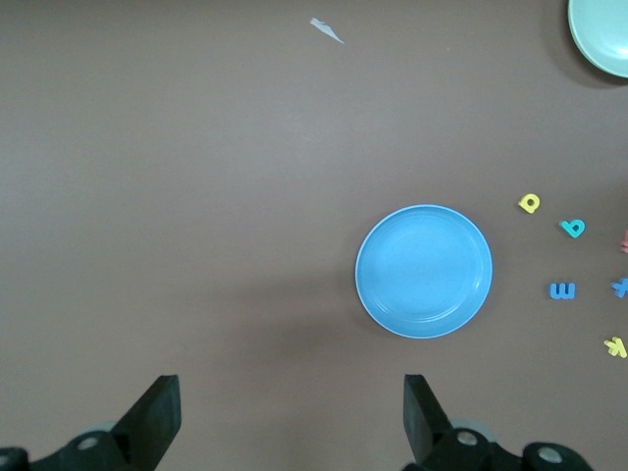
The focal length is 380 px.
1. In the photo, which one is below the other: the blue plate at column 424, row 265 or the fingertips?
The fingertips appear below the blue plate at column 424, row 265 in the photo.
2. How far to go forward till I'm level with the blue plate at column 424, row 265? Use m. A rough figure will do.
0.40 metres.
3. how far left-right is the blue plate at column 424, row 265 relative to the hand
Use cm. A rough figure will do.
That's 17 centimetres right.
